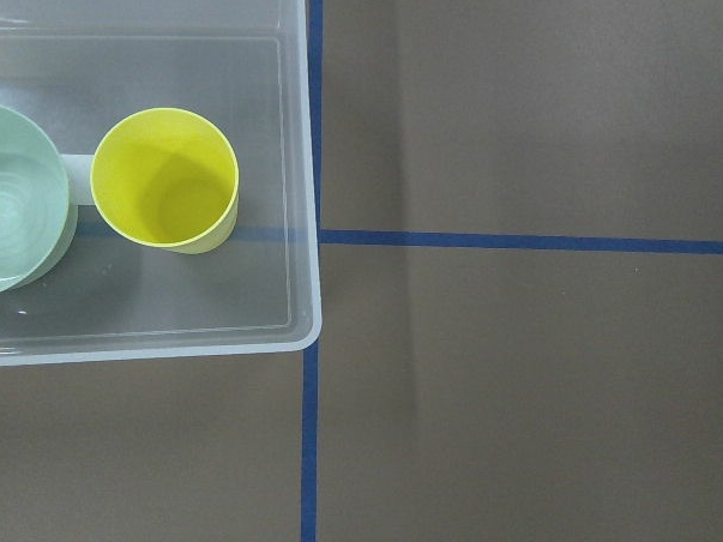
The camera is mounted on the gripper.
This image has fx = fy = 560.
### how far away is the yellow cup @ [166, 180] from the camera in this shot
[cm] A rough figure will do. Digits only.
37

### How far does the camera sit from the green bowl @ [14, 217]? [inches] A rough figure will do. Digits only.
14

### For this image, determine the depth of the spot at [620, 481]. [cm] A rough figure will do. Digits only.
39

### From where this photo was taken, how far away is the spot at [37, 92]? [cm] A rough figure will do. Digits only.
38

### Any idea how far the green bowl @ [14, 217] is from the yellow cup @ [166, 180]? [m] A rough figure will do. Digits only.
0.10

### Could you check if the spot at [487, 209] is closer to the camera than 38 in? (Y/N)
Y

